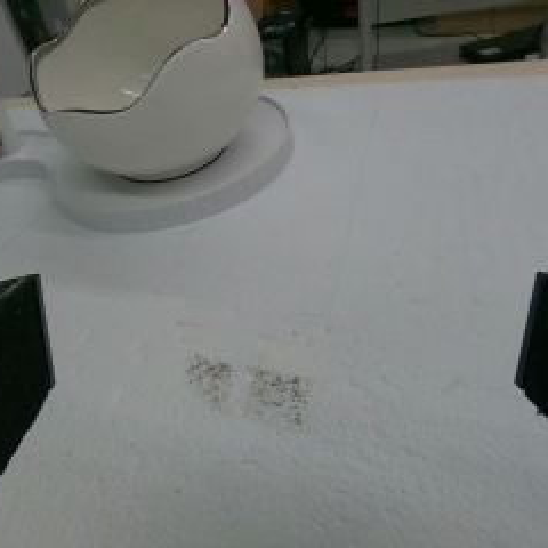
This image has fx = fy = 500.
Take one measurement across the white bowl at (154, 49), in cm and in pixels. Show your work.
Real size ≈ 12.9 cm
Edge pixels: (33, 90), (259, 90)
Size in pixels = 259 - 33 = 226 px
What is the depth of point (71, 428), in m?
0.191
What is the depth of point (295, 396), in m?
0.183
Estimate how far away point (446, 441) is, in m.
0.159
